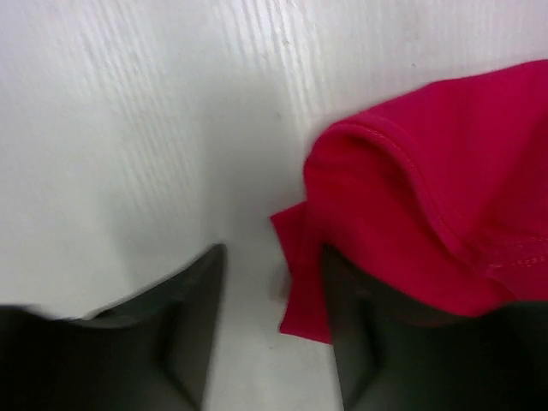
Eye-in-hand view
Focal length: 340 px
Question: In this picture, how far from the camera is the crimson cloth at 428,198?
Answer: 12.5 centimetres

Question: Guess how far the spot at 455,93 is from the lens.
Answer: 12.7 centimetres

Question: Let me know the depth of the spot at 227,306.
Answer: 16.1 centimetres

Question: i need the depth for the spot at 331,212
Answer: 13.6 centimetres

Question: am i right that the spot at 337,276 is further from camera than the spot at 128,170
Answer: No

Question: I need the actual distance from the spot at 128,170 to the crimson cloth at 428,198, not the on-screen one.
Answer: 11.9 centimetres

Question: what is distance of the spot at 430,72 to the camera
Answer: 13.3 centimetres

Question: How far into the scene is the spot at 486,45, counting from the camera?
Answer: 13.1 centimetres

